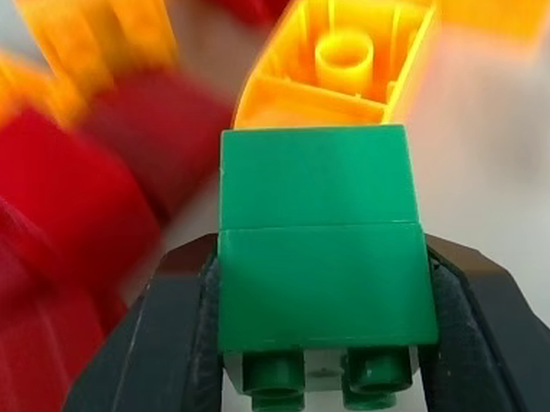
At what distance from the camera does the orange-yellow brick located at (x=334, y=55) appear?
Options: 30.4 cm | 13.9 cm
13.9 cm
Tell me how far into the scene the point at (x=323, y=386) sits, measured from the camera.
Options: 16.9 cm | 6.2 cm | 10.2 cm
10.2 cm
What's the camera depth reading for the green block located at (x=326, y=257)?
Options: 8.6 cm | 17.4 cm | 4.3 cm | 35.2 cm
8.6 cm
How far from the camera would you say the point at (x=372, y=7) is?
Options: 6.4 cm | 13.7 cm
13.7 cm
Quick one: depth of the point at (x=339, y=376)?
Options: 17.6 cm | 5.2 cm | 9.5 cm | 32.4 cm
9.5 cm
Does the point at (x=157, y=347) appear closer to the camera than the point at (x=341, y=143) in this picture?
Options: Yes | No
Yes
